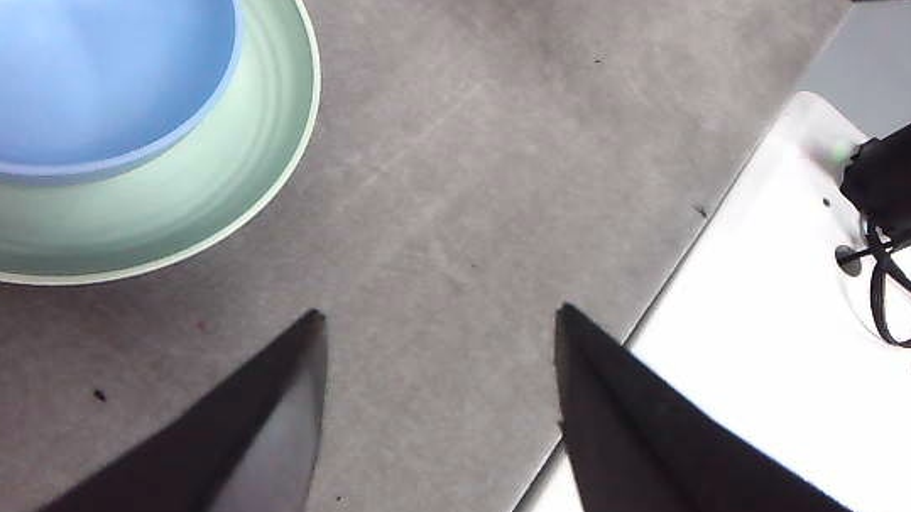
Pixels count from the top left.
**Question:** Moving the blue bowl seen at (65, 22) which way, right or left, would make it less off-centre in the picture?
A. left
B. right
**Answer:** B. right

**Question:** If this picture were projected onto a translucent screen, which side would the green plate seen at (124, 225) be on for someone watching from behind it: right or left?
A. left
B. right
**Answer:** B. right

